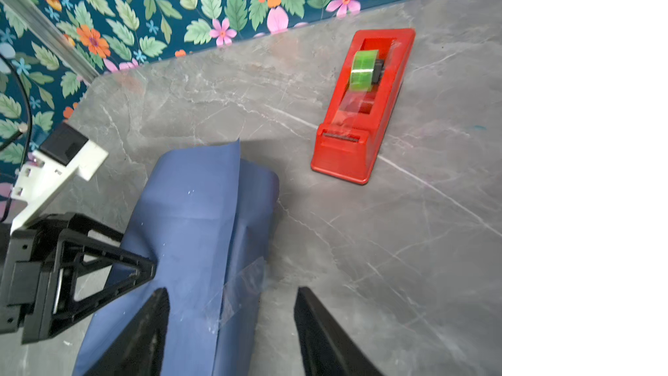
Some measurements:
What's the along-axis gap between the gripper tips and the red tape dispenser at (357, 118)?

It's 15.8 cm.

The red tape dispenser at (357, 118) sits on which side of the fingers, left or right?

Right, as far as I can tell.

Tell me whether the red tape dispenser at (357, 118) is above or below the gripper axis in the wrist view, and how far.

Estimate: 3.3 cm up.

